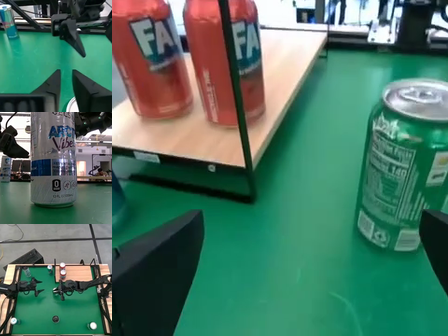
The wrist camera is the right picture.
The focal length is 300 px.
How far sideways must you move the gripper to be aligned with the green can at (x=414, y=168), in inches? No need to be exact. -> Right by 3 inches.
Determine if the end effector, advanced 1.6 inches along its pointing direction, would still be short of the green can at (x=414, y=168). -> Yes.
